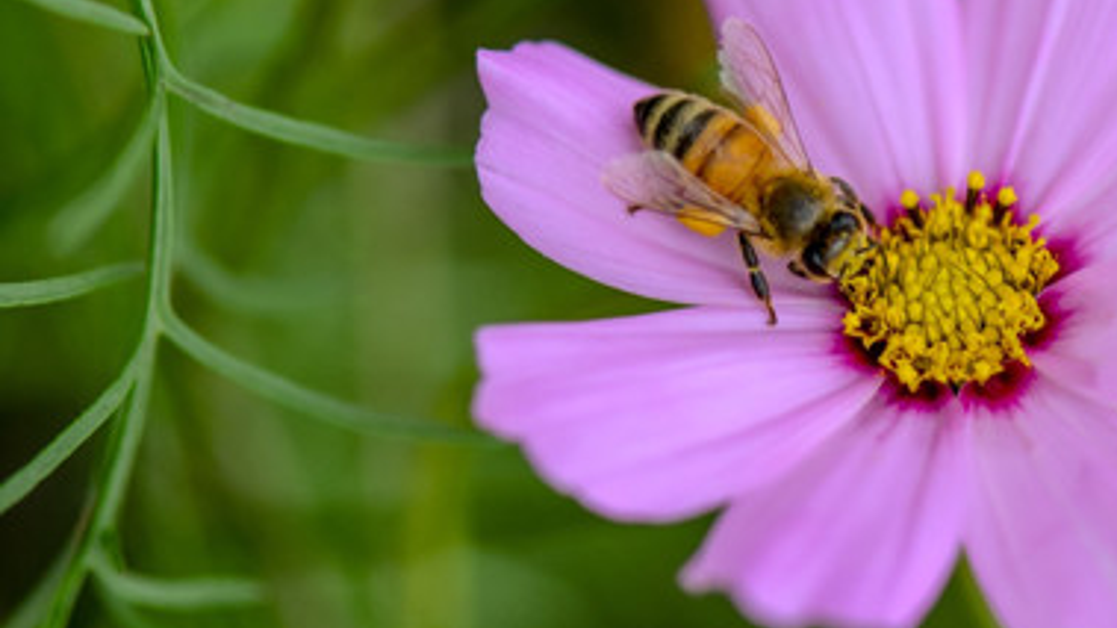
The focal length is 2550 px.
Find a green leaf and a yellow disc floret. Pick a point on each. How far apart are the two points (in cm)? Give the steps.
Green leaf: pixel (310, 396), depth ≈ 15.0 cm
Yellow disc floret: pixel (950, 290), depth ≈ 15.7 cm
Difference in the image plane ≈ 3.9 cm
Depth difference = 15.7 - 15.0 = 0.7 cm
Distance = √(difference in the image plane² + depth difference²) = √(3.9² + 0.7²) = 4.0 cm
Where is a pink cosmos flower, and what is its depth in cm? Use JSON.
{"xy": [944, 349], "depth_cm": 15.2}
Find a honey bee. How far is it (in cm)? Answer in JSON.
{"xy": [744, 169], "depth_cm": 15.6}
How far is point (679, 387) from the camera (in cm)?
13.8
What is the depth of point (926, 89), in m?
0.159
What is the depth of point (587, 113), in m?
0.150
